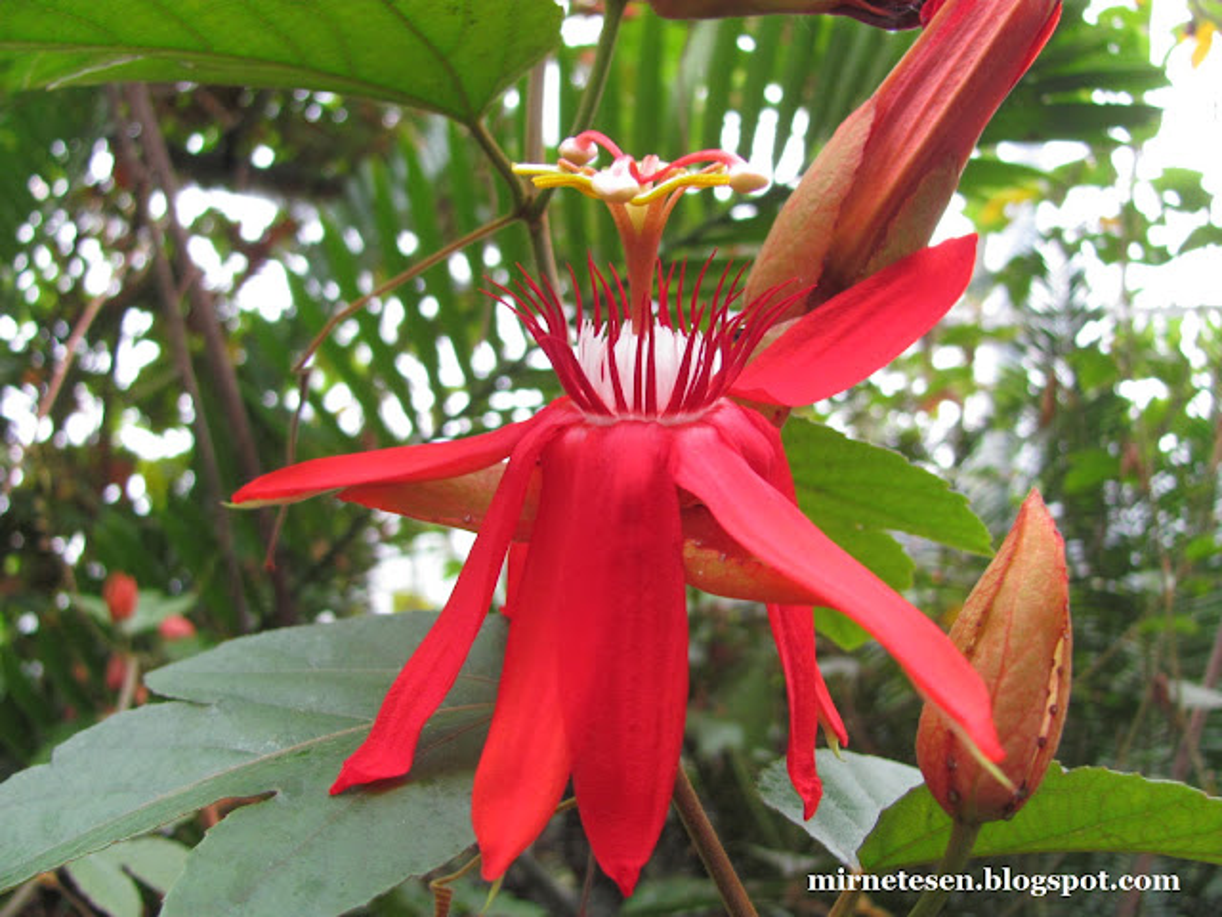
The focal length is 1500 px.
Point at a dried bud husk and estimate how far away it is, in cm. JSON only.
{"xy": [1012, 675], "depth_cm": 17.0}
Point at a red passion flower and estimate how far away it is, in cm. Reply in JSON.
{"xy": [640, 522], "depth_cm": 16.5}
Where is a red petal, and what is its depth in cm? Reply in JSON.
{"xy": [606, 640], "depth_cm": 16.0}
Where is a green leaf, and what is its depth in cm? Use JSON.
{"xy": [873, 509], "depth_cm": 23.0}
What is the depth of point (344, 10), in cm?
19.3
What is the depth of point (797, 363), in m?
0.180
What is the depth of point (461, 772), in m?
0.178
